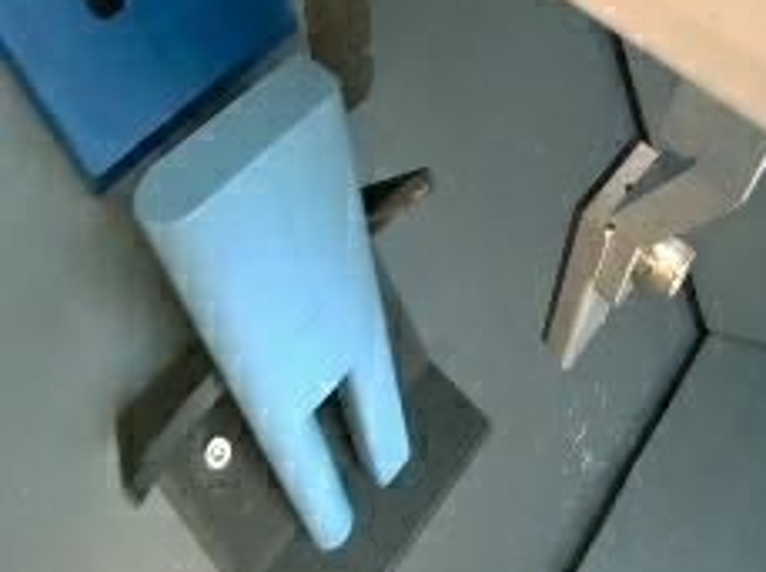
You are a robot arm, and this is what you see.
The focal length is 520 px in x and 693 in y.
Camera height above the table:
230 millimeters
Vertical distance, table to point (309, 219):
98 millimeters
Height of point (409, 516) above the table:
34 millimeters
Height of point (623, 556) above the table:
23 millimeters
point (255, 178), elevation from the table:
108 millimeters
